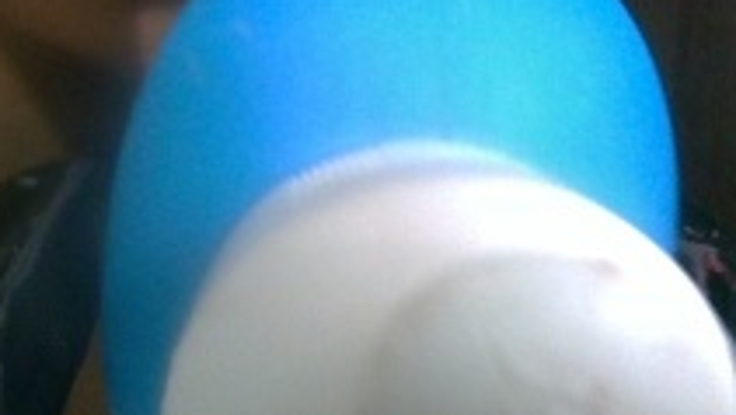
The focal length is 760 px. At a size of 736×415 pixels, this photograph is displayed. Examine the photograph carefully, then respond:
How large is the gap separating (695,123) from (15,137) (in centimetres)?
8.5

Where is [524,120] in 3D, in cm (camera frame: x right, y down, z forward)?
(1.3, -0.8, 6.8)

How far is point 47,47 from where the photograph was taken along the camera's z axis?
0.122m

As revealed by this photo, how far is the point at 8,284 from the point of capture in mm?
65

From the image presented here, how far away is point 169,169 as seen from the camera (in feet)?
0.222

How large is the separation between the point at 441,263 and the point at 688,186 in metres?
0.054

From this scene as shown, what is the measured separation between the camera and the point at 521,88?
6.8 centimetres

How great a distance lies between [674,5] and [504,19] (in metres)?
0.042

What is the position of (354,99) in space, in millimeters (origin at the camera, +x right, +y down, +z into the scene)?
(-1, -9, 65)

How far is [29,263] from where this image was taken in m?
0.070

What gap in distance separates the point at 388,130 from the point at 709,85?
4.3cm

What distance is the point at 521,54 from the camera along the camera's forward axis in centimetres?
6.9

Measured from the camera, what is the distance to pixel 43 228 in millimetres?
75

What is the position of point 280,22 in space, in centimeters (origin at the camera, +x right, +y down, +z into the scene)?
(-0.8, -1.6, 6.6)

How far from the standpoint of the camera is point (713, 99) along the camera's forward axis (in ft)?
0.275

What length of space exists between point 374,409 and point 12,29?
0.089 metres

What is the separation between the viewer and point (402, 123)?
0.213 ft

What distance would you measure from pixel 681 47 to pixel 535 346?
0.194 ft
